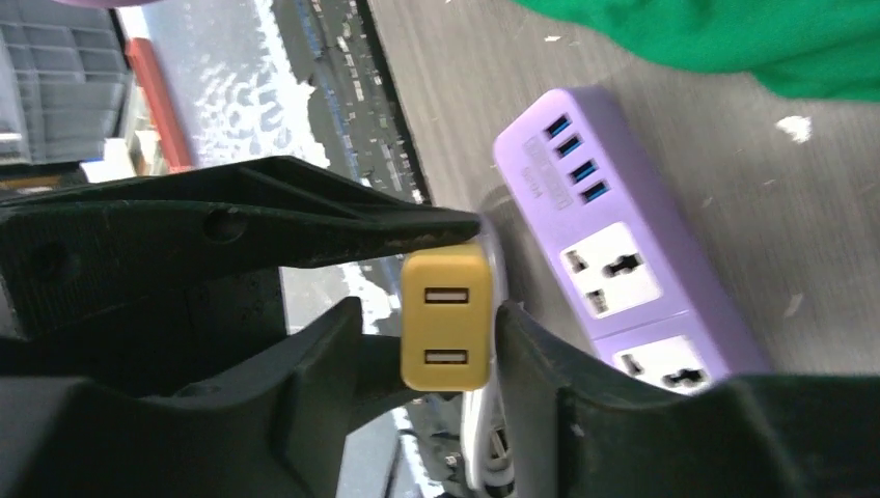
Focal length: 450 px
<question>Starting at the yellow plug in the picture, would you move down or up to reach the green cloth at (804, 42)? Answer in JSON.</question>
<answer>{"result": "up"}</answer>
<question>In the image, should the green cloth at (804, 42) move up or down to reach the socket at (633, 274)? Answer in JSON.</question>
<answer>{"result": "down"}</answer>
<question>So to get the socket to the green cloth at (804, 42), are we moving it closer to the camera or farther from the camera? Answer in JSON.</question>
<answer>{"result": "closer"}</answer>
